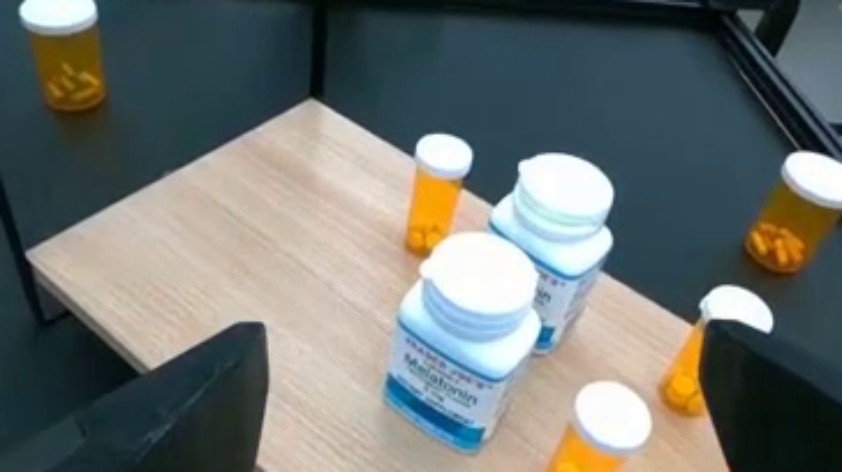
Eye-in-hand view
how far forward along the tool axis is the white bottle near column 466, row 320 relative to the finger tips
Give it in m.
Along the tool axis, the white bottle near column 466, row 320 sits beyond the tool tip by 0.134 m.
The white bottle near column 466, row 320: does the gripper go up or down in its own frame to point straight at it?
In gripper coordinates, the vertical direction toward the white bottle near column 466, row 320 is down.
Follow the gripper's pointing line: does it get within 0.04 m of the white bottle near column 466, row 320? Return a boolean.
False
